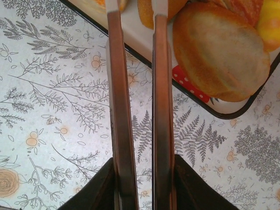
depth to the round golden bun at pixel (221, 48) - 18.5 centimeters
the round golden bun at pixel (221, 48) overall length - 13.5 centimeters
